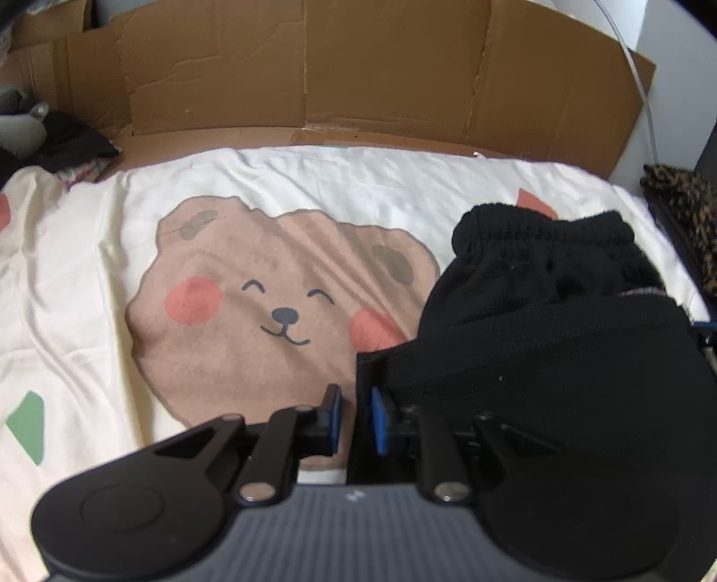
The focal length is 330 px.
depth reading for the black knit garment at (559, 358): 138 mm.
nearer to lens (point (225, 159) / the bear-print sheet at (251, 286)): The bear-print sheet at (251, 286).
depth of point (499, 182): 288 mm.
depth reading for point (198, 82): 329 mm.
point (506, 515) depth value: 47 mm.
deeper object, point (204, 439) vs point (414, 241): Point (414, 241).
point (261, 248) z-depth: 208 mm.
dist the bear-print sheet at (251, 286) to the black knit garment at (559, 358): 174 mm.
